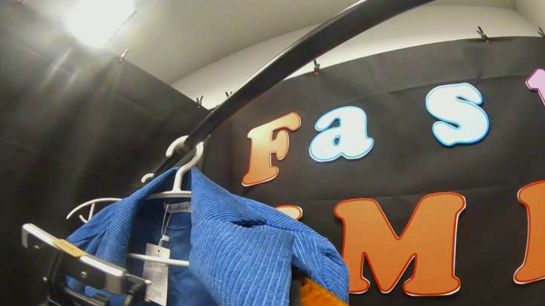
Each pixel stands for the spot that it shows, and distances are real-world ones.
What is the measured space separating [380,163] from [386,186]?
81 millimetres

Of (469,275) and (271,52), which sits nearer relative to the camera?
(469,275)

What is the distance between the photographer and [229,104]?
208 mm

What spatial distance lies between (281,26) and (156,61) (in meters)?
1.43

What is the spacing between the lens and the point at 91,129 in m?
0.81

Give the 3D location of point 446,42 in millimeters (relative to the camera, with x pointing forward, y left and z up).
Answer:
(696, -694, 534)

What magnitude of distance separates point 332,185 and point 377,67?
56.6 cm

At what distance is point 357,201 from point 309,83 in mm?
621

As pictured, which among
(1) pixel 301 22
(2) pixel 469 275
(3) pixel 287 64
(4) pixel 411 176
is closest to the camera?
(3) pixel 287 64

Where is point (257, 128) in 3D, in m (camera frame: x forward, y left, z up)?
(1.022, 0.063, 0.121)

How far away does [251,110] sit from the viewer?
1.12 metres

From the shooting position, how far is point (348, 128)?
75.6cm

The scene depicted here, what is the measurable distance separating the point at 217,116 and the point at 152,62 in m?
2.69

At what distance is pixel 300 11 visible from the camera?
5.537 ft

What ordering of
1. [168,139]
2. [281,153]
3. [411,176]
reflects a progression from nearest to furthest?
[411,176], [281,153], [168,139]

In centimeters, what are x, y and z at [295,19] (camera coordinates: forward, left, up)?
(178.0, -18.4, 130.6)

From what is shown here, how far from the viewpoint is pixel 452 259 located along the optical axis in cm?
40.5

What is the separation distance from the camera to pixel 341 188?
0.67m

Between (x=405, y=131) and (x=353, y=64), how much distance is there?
0.46m

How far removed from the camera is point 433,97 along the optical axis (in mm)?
634

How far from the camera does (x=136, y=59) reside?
225.2 centimetres

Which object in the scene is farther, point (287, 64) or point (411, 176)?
point (411, 176)

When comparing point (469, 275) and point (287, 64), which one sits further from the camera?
point (469, 275)
